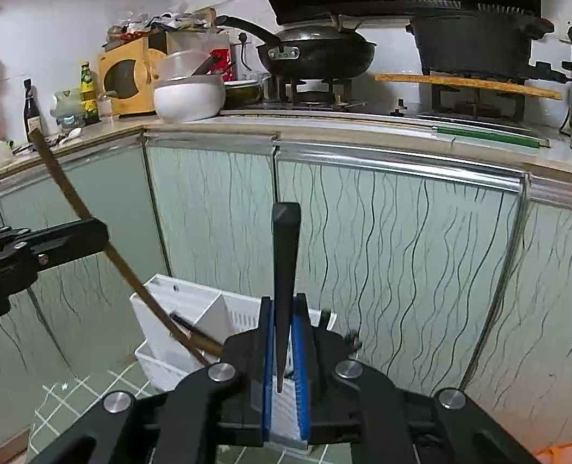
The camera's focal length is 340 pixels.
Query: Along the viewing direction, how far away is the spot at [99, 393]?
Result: 42.8cm
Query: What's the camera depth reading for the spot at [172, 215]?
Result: 91.1cm
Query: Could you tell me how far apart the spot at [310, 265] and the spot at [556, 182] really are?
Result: 49.1cm
